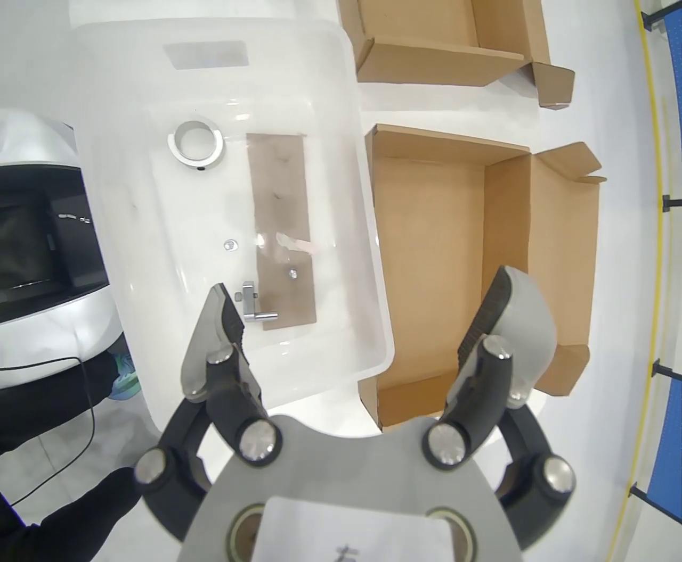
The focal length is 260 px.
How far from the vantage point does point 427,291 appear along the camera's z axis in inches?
13.89

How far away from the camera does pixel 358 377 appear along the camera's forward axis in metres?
0.223

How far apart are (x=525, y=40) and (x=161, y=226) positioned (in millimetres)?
477

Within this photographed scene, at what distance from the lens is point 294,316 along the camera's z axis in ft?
0.975

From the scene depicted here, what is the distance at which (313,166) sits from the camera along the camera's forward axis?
0.941 ft

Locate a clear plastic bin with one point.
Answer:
[159,265]

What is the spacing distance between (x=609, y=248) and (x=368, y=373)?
231.8cm

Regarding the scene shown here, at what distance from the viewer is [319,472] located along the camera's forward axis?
5.4cm

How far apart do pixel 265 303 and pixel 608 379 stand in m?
2.795

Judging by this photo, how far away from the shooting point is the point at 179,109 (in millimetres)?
236

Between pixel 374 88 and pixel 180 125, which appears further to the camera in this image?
pixel 374 88

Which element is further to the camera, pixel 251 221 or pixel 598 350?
pixel 598 350

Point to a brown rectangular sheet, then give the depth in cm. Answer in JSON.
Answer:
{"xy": [283, 212], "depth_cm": 28.1}

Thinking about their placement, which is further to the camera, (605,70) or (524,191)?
(605,70)

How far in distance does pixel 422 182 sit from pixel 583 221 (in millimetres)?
328

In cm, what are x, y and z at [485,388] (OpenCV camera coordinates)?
(3.8, 3.4, 7.1)

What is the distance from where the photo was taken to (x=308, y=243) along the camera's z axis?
294 mm

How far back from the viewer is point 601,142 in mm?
1560

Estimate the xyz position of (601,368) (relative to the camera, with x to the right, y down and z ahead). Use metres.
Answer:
(1.901, 0.757, 1.837)
